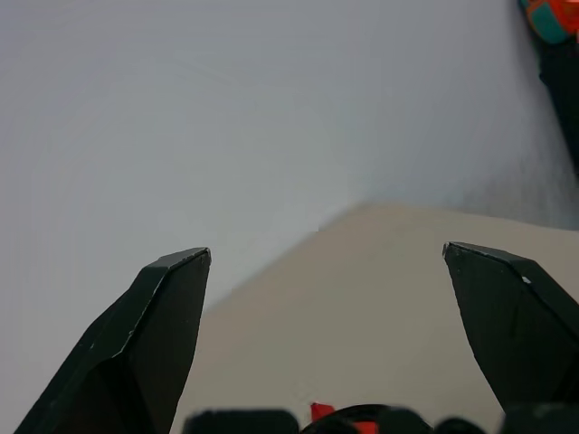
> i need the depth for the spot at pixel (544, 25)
~797 millimetres.
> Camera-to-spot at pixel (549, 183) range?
~958 millimetres.
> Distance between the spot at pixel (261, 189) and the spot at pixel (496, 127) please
~631 millimetres.
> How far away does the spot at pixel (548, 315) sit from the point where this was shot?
~64 millimetres.
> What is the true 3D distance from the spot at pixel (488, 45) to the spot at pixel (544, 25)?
~112 millimetres.
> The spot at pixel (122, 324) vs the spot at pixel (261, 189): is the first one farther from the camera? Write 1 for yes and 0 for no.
0
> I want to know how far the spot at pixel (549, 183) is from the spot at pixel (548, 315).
~1123 millimetres.
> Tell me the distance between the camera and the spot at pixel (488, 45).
~842 millimetres.
